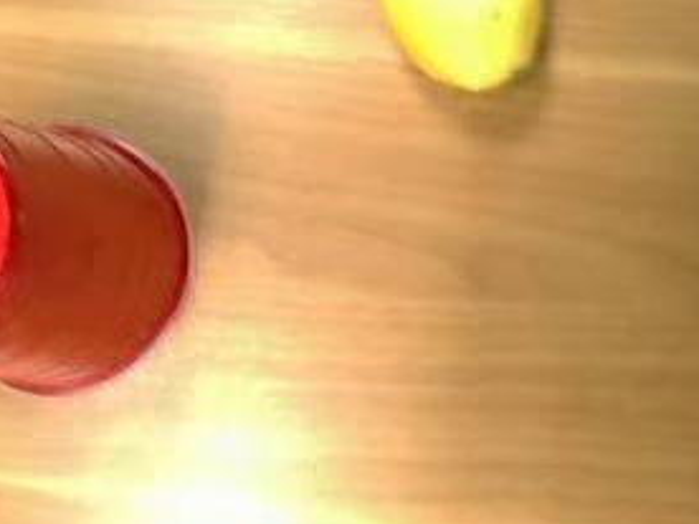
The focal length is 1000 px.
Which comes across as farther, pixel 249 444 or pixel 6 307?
pixel 249 444

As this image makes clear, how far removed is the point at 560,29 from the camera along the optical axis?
0.341m

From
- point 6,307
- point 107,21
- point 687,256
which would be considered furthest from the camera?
point 107,21

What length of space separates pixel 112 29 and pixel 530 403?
19.8 cm

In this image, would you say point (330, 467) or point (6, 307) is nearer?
point (6, 307)

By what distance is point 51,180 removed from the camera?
0.262 meters

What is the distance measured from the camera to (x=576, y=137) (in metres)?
0.338

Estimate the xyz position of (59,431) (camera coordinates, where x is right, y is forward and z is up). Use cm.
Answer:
(-10.1, 34.7, -5.9)

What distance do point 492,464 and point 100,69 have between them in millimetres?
195

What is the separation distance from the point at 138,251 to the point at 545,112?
145mm

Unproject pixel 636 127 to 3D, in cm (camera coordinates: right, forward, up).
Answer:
(9.8, 33.7, 4.6)

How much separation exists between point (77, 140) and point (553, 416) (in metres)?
0.178

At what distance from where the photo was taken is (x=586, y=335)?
33.4 centimetres

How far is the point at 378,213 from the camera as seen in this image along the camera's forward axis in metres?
0.342

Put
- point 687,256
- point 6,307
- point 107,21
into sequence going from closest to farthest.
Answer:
point 6,307
point 687,256
point 107,21

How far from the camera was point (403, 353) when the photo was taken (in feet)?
1.111

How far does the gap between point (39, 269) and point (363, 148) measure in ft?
0.430

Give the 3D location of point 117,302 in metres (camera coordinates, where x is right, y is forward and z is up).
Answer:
(-0.070, 0.301, -0.012)

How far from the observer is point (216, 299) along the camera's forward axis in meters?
0.345

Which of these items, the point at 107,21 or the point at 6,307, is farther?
the point at 107,21

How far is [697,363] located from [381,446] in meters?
0.108

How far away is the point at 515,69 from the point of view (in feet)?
1.036

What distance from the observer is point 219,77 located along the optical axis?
350 millimetres
